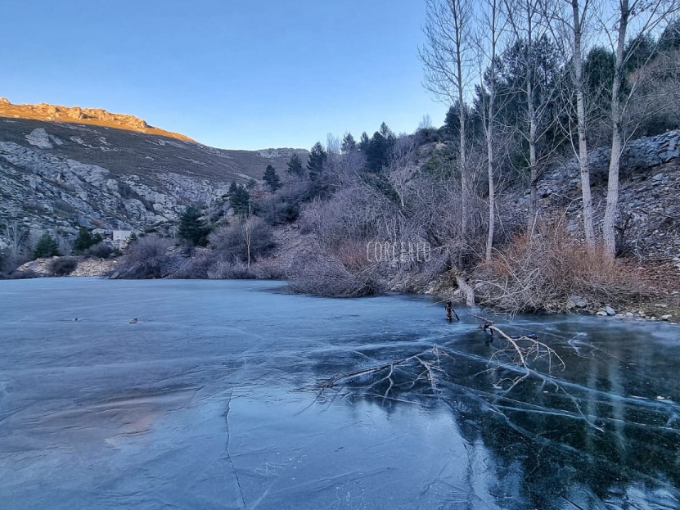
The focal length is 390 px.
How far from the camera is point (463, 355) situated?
15.9 ft

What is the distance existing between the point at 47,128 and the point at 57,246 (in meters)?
49.1

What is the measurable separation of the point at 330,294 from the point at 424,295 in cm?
313

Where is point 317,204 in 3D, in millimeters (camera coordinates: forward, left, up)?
(24510, 1296, 3137)

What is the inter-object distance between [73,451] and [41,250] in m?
39.2

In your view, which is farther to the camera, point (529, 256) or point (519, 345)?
point (529, 256)

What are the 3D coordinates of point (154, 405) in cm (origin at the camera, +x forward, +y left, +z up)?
(342, 159, -131)

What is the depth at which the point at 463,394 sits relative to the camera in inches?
139

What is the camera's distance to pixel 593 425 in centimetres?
277

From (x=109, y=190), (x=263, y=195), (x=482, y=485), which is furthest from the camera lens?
(x=109, y=190)

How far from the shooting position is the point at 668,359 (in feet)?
14.0

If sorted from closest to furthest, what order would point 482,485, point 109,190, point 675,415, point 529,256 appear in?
point 482,485 < point 675,415 < point 529,256 < point 109,190

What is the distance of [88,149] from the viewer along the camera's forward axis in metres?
68.3

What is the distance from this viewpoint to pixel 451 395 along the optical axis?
3.51 m

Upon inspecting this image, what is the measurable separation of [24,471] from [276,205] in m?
29.5

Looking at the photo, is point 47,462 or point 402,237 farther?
point 402,237

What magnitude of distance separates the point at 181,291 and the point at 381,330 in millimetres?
11751

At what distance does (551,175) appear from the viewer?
53.5 feet

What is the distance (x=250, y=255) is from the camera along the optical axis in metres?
25.7

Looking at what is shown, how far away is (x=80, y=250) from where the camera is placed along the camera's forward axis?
34.9 m

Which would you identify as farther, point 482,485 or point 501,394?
point 501,394

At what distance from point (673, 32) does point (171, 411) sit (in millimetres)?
12878

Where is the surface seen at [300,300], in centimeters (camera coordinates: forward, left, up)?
(1193, 116, -141)
